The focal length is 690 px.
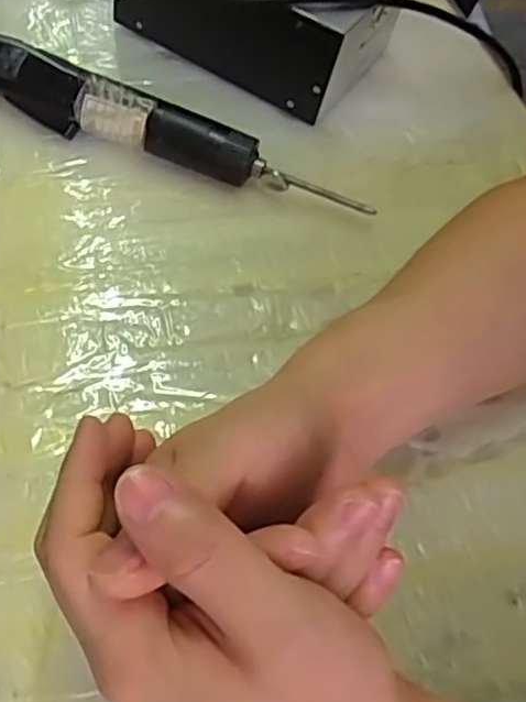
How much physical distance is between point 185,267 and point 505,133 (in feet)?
0.900

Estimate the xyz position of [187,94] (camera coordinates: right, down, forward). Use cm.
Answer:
(-5.5, -18.9, 48.8)

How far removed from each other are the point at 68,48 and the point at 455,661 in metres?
0.456

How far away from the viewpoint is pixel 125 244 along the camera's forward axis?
0.404 m

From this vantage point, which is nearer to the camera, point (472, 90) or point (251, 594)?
point (251, 594)

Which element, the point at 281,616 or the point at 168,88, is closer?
the point at 281,616

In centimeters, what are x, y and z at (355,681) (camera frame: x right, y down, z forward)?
(2.5, 9.1, 20.2)

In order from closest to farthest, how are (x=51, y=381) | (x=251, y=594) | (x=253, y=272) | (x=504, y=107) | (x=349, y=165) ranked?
(x=251, y=594), (x=51, y=381), (x=253, y=272), (x=349, y=165), (x=504, y=107)

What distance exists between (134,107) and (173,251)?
0.098 m

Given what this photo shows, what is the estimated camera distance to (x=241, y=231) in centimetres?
43.0

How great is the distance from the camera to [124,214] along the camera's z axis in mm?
415

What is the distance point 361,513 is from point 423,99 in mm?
411

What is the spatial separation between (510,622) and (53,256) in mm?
298

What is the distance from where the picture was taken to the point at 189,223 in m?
0.424

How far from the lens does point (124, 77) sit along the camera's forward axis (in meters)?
0.479

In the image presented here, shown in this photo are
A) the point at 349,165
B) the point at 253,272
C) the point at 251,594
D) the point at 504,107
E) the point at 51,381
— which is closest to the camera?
the point at 251,594

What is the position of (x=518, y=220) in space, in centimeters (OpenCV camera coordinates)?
(13.2, -6.9, 37.1)

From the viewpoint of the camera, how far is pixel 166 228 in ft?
1.368

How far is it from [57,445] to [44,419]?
1.5 centimetres

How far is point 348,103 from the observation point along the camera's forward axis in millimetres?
506

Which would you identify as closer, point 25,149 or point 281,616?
point 281,616

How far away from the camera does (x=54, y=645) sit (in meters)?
0.293

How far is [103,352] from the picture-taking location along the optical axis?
0.366m
